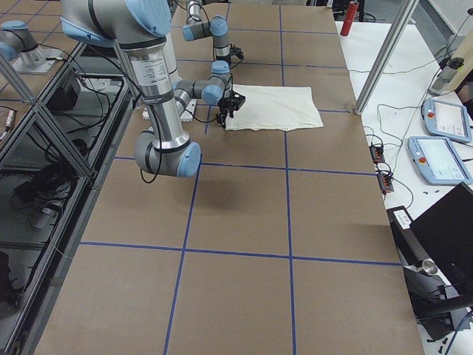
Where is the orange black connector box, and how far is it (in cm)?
(376, 151), 138.0 cm
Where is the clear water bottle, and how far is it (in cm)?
(444, 76), 161.9 cm
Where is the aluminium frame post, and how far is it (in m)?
(406, 12), 1.019 m
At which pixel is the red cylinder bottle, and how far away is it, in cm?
(352, 11), 194.7 cm
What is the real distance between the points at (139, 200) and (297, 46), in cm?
143.2
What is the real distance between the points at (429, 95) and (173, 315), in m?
1.87
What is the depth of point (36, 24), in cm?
202.8
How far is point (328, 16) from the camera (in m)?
2.06
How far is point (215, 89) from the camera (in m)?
1.08
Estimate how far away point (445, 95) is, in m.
1.70
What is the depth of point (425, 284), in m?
1.01
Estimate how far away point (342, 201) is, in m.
1.15
